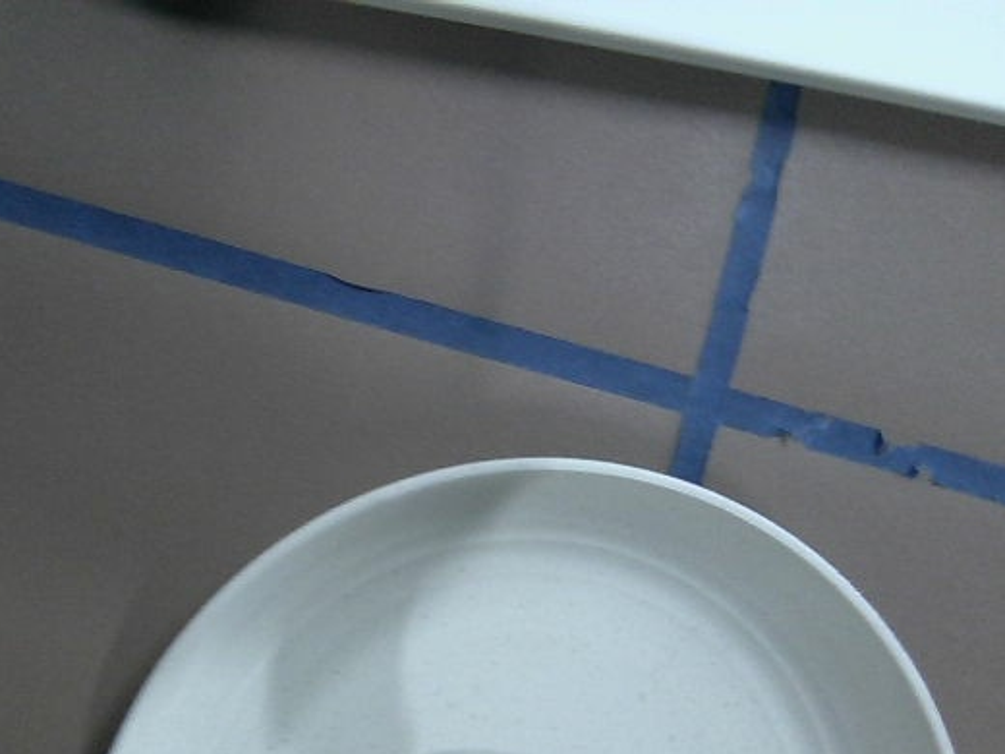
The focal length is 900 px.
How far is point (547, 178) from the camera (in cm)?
23.5
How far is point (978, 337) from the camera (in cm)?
24.0
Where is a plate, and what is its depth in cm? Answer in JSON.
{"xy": [598, 619], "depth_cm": 22.8}
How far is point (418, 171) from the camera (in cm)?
23.3
